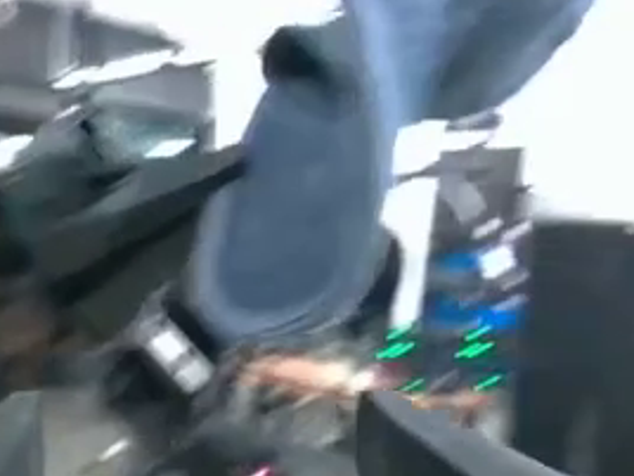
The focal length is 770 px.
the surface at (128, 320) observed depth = 255mm
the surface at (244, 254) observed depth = 246mm
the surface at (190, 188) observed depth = 245mm
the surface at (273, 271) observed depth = 243mm
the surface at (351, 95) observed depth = 233mm
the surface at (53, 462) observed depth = 4579mm
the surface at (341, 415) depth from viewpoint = 3974mm
